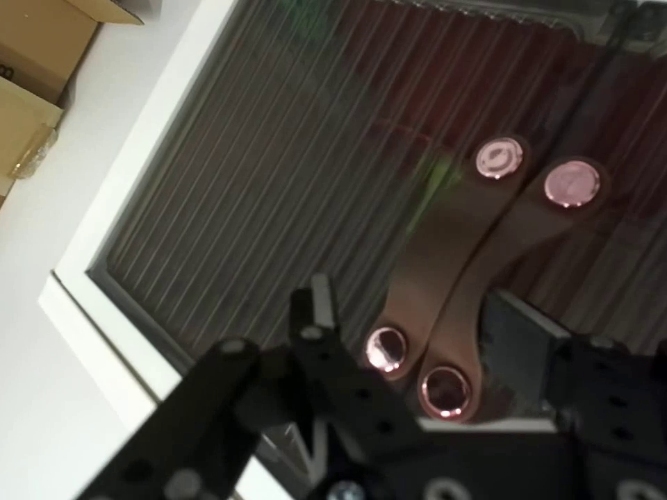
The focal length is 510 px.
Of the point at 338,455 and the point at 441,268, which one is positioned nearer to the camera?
the point at 338,455

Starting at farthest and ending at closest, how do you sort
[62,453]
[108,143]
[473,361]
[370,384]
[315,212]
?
[108,143]
[62,453]
[315,212]
[473,361]
[370,384]

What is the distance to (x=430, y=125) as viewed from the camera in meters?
0.20

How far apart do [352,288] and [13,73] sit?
0.90 metres

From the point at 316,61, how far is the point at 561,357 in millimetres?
175

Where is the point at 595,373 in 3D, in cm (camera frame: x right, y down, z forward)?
(5.3, 2.5, 10.7)

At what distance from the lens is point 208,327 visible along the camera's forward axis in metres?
0.22

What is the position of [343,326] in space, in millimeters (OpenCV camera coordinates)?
(4, 29, 194)

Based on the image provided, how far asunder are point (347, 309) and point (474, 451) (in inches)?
4.18

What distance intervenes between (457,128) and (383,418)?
0.441 feet

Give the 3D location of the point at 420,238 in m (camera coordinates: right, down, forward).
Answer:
(0.030, -0.004, 0.177)

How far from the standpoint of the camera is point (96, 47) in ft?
2.90

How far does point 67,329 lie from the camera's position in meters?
0.27

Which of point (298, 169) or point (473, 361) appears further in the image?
point (298, 169)

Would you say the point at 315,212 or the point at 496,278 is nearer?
the point at 496,278

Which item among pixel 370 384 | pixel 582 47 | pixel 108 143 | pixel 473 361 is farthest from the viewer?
pixel 108 143

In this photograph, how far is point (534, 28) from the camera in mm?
190

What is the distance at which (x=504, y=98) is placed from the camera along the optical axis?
0.621 ft

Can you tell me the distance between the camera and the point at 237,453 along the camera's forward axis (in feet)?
0.37

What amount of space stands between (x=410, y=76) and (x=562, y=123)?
6.3 centimetres

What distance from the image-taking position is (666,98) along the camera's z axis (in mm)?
165

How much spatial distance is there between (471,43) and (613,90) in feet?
0.18

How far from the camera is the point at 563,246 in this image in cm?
16.8
